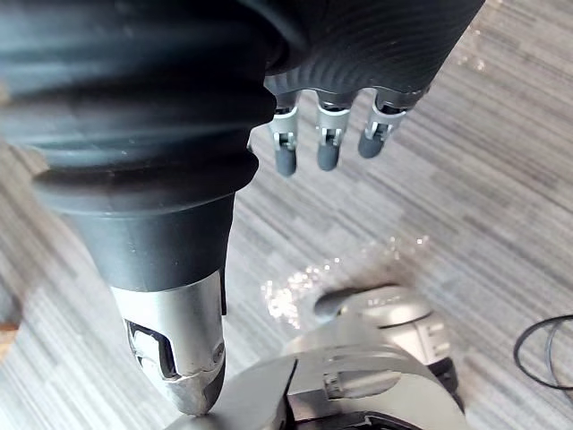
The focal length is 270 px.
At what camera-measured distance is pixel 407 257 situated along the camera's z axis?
563 mm

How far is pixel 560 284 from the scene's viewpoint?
0.502 m

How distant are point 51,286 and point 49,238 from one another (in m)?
0.140

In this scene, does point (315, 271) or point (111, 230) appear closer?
point (111, 230)

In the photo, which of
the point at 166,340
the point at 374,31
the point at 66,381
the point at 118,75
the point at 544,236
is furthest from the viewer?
the point at 66,381

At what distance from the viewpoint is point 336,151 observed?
0.209 m

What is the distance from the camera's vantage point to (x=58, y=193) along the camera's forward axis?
5.0cm

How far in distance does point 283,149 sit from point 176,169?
0.144 meters

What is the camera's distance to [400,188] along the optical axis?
22.78 inches

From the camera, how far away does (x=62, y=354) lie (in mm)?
731

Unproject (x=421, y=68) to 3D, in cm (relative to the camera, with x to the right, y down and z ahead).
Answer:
(5.9, -6.5, 11.3)

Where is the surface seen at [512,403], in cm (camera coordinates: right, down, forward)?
(44.4, 34.0, 50.2)

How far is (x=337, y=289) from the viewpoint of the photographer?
583 mm

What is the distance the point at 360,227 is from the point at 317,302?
18.7 centimetres

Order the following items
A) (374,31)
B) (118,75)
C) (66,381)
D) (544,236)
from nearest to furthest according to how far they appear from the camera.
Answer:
(118,75) → (374,31) → (544,236) → (66,381)

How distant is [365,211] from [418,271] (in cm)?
16.2

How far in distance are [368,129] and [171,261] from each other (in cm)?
14.3

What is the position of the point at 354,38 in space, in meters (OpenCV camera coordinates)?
(0.024, -0.060, 0.088)

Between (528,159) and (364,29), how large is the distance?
65.9 centimetres

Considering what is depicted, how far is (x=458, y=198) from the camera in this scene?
0.556 meters

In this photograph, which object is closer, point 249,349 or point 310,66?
point 310,66

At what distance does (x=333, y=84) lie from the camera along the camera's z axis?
11.3 cm

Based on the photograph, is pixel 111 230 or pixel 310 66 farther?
pixel 310 66
